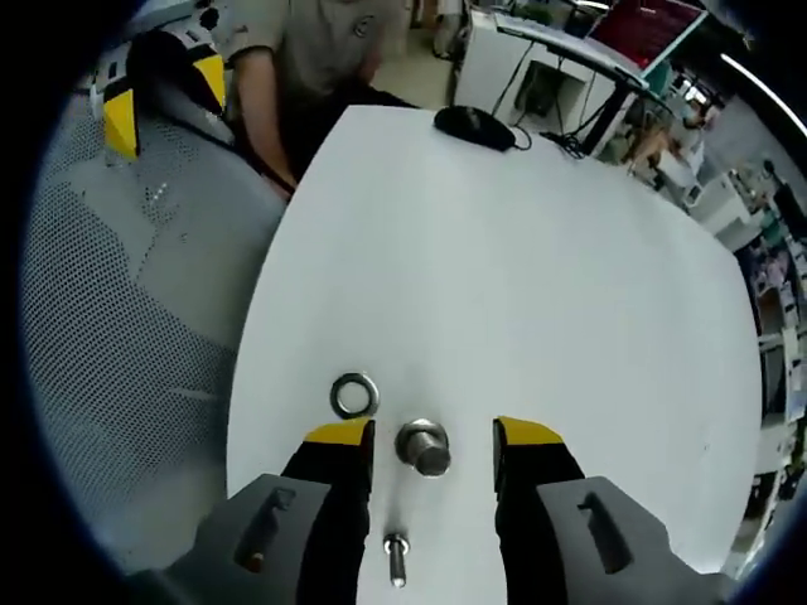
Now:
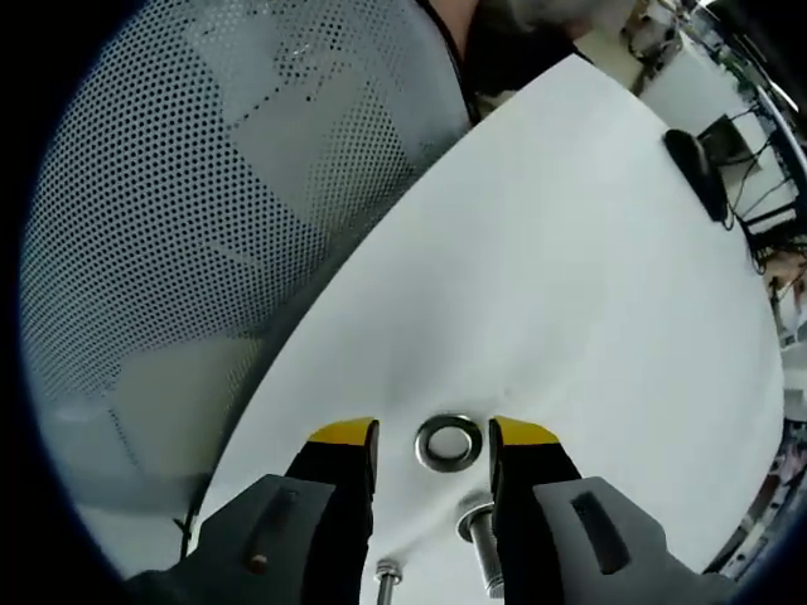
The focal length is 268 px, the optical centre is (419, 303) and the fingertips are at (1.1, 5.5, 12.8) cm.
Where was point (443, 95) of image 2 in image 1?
[258, 195]
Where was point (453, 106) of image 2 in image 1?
[269, 201]
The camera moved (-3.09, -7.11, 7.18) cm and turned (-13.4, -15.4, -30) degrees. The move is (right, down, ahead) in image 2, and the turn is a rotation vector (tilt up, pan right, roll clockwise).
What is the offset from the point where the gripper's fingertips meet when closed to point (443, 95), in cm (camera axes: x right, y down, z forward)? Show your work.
Match in image 1: (258, 195)
Lens distortion: too large to triangulate
Depth ≈ 13.9 cm
Right of the camera ≈ 1.6 cm
Down from the camera ≈ -14.0 cm
From the fingertips = (right, down, depth) - fingertips = (1.6, -14.0, 13.9) - (1.1, 5.5, 12.8) = (0.5, -19.5, 1.1) cm
Between the fingers? no
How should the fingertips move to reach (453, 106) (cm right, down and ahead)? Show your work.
Match in image 1: (269, 201)
Lens distortion: too large to triangulate
Depth ≈ 15.0 cm
Right of the camera ≈ 2.4 cm
Down from the camera ≈ -13.9 cm
From the fingertips = (right, down, depth) - fingertips = (2.4, -13.9, 15.0) - (1.1, 5.5, 12.8) = (1.3, -19.4, 2.2) cm
Between the fingers? no
